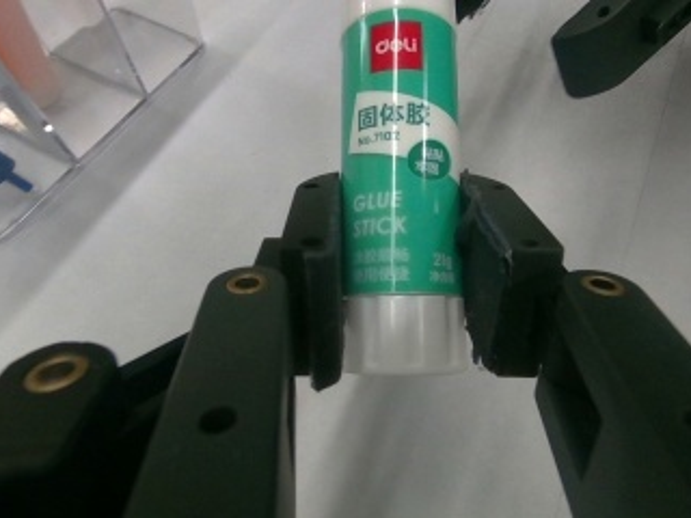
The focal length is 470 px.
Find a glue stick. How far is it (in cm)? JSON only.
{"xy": [400, 108], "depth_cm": 8.3}
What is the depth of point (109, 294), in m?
0.159
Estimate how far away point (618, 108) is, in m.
0.208
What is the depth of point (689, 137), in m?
0.202
